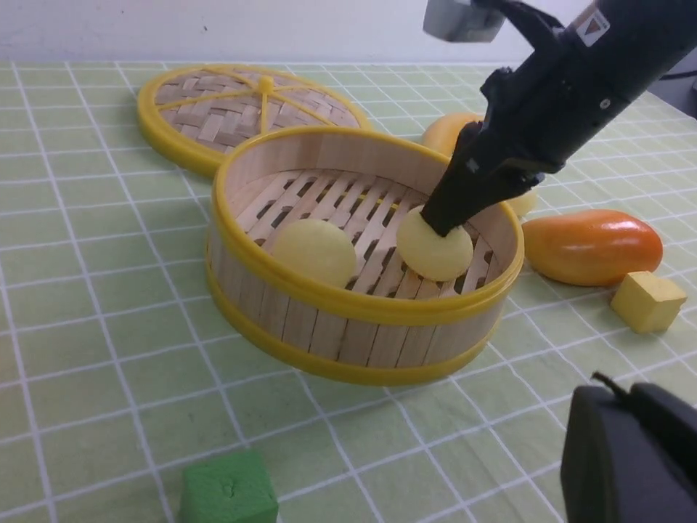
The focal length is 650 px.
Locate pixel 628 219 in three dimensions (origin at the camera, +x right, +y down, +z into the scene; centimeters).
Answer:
(23.6, -3.5, 55.0)

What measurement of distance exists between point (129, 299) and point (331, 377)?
140 millimetres

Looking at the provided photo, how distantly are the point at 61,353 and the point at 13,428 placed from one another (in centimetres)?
5.5

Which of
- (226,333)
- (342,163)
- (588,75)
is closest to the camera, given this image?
(588,75)

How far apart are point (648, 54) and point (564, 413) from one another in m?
0.226

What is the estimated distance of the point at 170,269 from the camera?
1.503 feet

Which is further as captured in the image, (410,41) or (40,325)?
(410,41)

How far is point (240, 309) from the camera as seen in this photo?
1.362 ft

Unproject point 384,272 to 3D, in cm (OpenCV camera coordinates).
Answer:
(2.6, 0.8, 46.5)

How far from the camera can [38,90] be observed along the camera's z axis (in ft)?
2.069

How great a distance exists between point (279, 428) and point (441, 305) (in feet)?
0.387

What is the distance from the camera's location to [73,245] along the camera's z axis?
1.503ft

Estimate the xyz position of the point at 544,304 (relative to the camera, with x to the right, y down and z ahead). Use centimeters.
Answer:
(15.8, 3.5, 52.2)

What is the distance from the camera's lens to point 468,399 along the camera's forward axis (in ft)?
1.373

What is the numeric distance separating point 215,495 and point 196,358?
4.73 inches

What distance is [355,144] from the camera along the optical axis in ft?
1.811

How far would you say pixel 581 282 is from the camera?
537 mm

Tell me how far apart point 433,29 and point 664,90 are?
1.073m

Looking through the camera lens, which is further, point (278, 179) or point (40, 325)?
point (278, 179)

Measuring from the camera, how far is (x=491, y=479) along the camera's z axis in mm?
372

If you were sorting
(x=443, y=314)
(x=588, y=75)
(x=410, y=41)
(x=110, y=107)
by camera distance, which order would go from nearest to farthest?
(x=588, y=75), (x=443, y=314), (x=110, y=107), (x=410, y=41)

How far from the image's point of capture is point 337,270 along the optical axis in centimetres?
41.7

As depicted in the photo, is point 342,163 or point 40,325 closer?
point 40,325
